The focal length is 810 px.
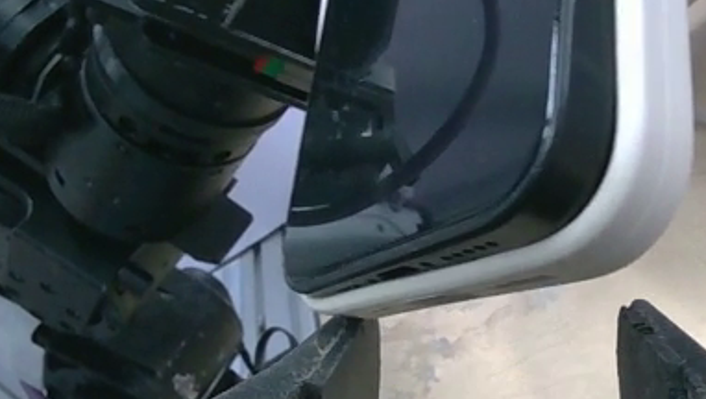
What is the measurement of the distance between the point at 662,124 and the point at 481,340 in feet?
1.297

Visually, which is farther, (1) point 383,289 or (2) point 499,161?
(1) point 383,289

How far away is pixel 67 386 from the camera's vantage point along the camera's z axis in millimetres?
389

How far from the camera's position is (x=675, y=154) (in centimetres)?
7.9

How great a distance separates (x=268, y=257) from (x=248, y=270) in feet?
0.066

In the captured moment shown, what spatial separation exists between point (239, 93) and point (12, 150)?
0.098m

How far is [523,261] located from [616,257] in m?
0.010

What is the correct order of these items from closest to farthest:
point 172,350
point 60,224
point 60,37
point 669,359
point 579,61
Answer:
point 579,61 < point 669,359 < point 60,37 < point 60,224 < point 172,350

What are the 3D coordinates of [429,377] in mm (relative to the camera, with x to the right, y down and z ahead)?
(45, 104, 463)

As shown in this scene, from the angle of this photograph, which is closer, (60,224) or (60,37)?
(60,37)

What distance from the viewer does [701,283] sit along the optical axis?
388 mm

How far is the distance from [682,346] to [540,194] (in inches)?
1.82

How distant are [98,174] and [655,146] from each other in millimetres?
219

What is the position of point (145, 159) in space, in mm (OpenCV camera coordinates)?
(-60, -12, 257)

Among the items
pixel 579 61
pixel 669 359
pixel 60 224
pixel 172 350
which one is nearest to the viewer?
pixel 579 61

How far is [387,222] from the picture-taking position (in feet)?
0.343

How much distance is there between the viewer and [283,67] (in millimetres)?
191

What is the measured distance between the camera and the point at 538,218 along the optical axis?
0.081 meters

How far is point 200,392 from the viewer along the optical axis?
401 mm

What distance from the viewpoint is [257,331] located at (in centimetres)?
61.8

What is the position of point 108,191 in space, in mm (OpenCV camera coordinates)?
(-75, -2, 271)

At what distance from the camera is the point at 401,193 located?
10.3 centimetres

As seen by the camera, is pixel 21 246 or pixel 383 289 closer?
pixel 383 289
